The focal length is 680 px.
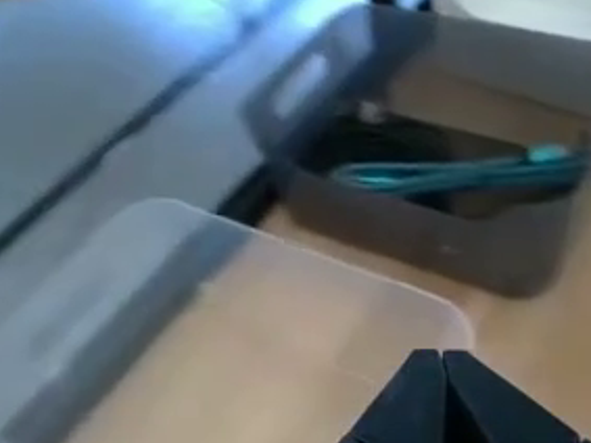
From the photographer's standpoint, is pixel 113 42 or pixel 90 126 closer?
pixel 90 126

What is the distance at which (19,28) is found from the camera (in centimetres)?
273.3

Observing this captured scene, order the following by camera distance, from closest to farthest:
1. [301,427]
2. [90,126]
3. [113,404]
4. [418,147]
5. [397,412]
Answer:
[397,412]
[301,427]
[113,404]
[418,147]
[90,126]

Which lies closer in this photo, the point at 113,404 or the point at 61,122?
the point at 113,404

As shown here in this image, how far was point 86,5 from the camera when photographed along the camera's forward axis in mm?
2779

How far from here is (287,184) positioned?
40.7cm

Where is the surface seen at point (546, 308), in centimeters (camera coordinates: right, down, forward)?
(13.6, 4.7, 35.4)

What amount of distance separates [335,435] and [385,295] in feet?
0.292

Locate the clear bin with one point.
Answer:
(184, 308)

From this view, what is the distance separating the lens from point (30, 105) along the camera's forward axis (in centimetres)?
232.4

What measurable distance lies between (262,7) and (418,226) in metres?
2.270

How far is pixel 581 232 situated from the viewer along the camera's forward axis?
1.263 ft

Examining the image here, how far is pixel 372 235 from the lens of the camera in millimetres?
393

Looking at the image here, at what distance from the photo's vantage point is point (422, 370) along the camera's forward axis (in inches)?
3.71

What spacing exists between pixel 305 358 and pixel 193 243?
0.086m

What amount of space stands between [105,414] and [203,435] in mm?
57

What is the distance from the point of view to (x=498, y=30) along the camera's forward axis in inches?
16.33

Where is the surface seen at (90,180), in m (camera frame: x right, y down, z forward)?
(-0.571, -0.111, 1.977)
